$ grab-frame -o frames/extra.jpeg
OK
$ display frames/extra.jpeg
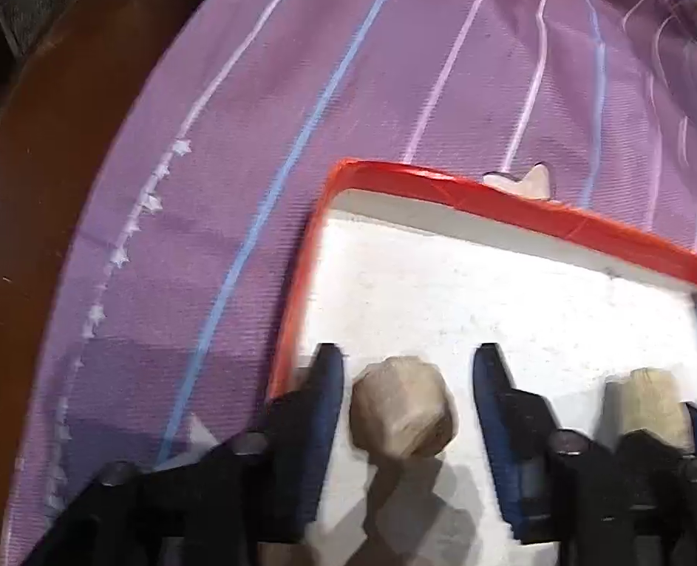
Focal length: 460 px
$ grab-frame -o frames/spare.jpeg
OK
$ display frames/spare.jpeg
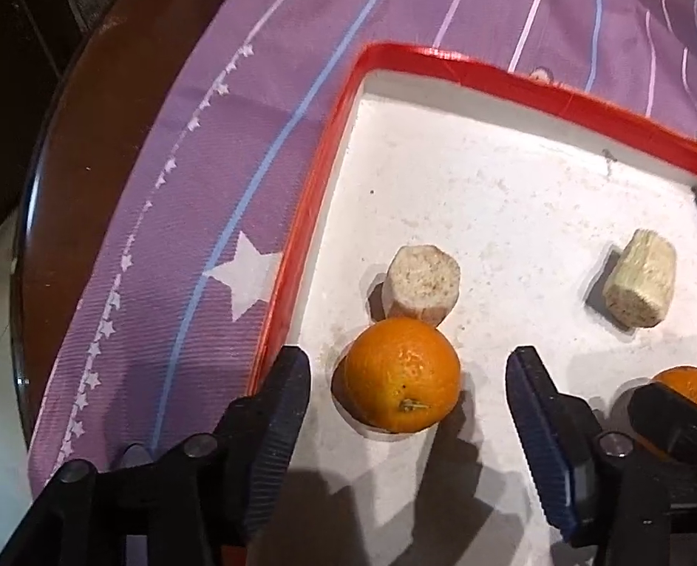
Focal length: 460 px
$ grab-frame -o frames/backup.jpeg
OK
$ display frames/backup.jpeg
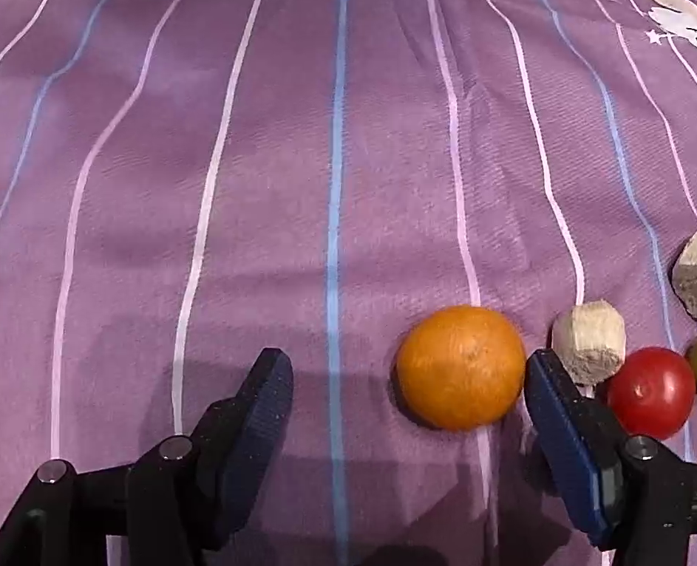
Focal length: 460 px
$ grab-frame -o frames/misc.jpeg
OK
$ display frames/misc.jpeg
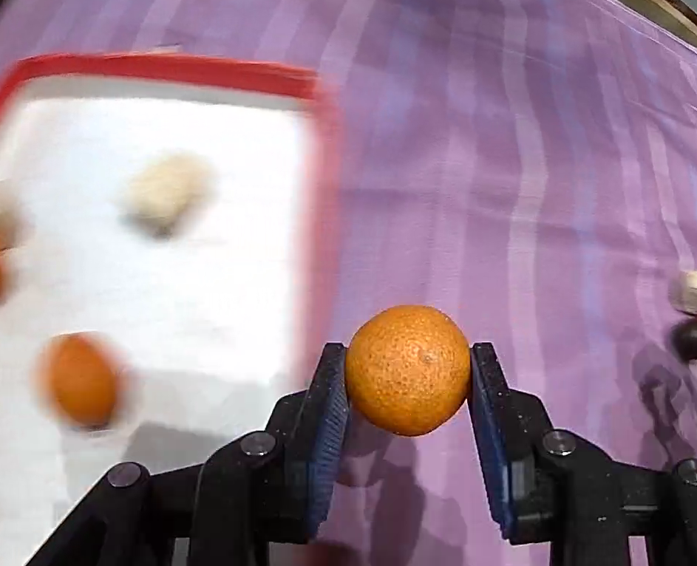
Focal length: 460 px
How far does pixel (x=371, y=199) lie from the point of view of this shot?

0.226 m.

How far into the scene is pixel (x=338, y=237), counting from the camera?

0.215 m.

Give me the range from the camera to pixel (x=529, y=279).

0.222 m.

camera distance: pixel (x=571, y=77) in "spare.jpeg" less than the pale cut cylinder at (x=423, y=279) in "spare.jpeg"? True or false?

False.

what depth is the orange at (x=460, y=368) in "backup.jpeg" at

0.108 m.

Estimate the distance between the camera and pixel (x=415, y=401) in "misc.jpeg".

0.105 m.

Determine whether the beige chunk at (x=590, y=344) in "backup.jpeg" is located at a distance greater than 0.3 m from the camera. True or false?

False.

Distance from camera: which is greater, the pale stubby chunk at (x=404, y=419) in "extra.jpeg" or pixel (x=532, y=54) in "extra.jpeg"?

Pixel (x=532, y=54) in "extra.jpeg".

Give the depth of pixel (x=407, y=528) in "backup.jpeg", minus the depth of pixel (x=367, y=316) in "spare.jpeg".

-0.044 m.

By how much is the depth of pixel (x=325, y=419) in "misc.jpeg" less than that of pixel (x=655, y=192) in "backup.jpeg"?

0.071 m.

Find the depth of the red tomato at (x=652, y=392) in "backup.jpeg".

0.110 m.

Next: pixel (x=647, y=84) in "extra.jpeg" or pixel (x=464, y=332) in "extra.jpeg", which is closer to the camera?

Pixel (x=464, y=332) in "extra.jpeg".

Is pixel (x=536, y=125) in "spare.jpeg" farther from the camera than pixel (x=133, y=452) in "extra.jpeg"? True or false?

True.

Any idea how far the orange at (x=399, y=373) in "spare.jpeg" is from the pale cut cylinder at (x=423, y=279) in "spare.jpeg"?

0.031 m.

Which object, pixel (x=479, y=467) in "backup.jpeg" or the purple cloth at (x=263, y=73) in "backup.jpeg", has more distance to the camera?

The purple cloth at (x=263, y=73) in "backup.jpeg".

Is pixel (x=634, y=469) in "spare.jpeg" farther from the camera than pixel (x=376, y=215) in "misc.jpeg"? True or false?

False.

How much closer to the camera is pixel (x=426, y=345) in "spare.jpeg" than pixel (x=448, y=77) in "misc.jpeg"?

0.155 m.

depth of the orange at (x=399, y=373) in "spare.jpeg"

0.120 m.

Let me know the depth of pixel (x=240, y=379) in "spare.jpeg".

0.149 m.

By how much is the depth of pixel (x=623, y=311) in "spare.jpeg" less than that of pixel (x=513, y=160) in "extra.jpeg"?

0.031 m.

